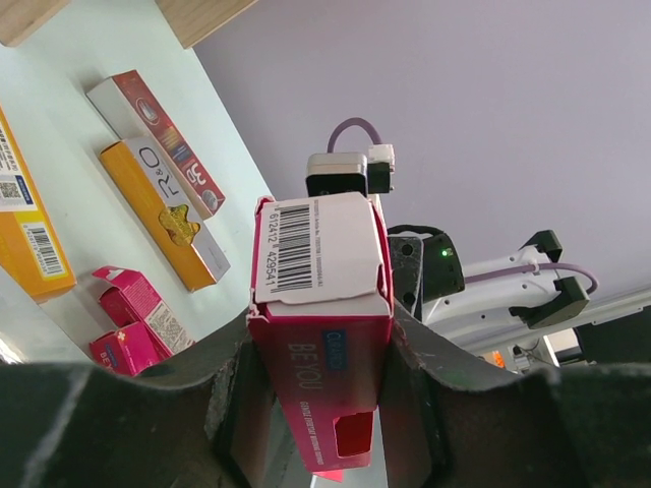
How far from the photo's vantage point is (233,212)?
65.4 centimetres

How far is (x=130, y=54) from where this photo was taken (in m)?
0.56

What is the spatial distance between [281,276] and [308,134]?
80.0 centimetres

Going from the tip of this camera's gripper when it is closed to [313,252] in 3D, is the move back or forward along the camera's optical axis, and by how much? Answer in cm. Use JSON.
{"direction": "back", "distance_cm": 5.7}

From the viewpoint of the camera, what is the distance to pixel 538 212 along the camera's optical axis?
2.746 ft

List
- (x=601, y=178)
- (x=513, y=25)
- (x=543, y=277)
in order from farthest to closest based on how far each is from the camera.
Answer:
(x=601, y=178) → (x=513, y=25) → (x=543, y=277)

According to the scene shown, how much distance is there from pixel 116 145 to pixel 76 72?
11.4 cm

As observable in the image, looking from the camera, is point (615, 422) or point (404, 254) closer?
point (615, 422)

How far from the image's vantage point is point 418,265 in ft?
0.88

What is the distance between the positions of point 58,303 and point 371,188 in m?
0.28

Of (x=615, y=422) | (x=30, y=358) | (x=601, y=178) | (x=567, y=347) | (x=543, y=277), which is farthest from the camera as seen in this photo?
(x=567, y=347)

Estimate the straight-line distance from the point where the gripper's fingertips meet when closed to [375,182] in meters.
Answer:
0.14

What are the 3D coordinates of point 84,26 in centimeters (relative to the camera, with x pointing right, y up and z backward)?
(-30.7, 27.6, -49.4)

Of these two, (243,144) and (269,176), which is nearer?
(243,144)

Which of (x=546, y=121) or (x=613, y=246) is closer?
(x=546, y=121)

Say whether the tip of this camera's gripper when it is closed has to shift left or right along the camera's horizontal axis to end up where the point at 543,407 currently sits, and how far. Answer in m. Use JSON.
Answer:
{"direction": "right", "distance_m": 0.020}

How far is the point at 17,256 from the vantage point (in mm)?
276

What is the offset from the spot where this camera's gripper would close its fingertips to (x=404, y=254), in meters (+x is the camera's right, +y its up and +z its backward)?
(0.053, 0.012, -0.120)

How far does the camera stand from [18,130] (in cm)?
35.8

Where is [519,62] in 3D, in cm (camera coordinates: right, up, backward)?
(36.0, 34.9, -74.6)

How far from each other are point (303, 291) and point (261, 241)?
0.064 feet

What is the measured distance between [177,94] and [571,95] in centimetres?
71.7

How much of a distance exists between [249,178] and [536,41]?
1.947 ft

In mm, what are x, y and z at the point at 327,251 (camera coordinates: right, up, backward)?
(0, -1, -92)

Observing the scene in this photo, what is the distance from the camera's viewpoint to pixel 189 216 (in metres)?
0.47

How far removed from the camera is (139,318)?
360 mm

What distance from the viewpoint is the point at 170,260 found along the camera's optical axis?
468 mm
